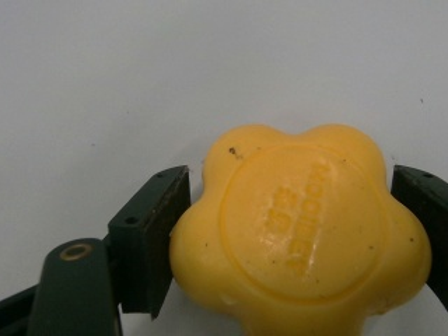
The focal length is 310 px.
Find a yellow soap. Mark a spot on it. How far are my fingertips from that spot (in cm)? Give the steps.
Where the fingertips would meet: at (283, 188), depth ≈ 11.4 cm
Yellow soap: at (300, 252), depth ≈ 6.5 cm
Ahead = object depth − fingertip depth = 6.5 − 11.4 = -4.9 cm
Right of the fingertips ≈ -0.1 cm
Down from the fingertips ≈ 1.1 cm
Total distance = √(ahead² + right² + down²) = √((-4.9)² + (-0.1)² + 1.1²) = 5.0 cm
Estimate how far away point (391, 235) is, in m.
0.069
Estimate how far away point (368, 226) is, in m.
0.068
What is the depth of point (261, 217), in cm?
6.8
